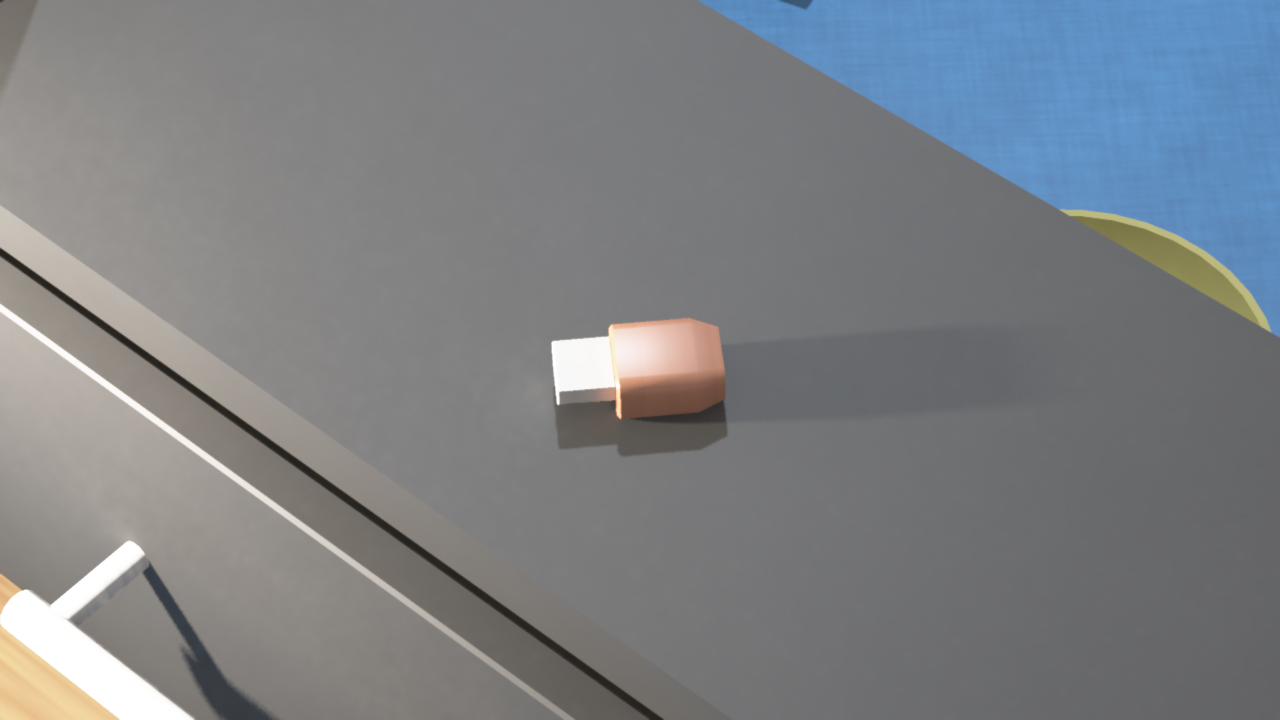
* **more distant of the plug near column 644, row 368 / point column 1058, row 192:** point column 1058, row 192
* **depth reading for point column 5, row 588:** 104.1 cm
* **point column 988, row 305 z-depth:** 71.0 cm
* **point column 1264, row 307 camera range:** 113.8 cm
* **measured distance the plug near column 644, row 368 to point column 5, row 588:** 42.0 cm
